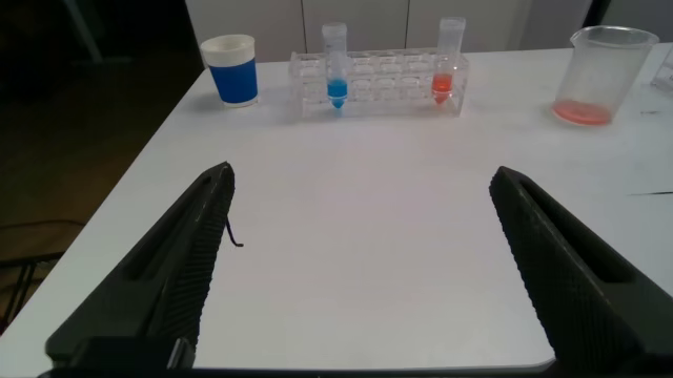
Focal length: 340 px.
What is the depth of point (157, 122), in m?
2.148
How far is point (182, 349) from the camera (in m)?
0.061
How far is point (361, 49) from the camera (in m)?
1.351
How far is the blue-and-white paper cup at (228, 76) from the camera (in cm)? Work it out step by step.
True span ≈ 10.7 cm
Edge pixels: (226, 35), (231, 106)
Apparent span = sqrt((231 - 226)^2 + (106 - 35)^2) = 71 px
Depth = focal length * true span / apparent span = 340 * 10.7 / 71 = 51.2 cm
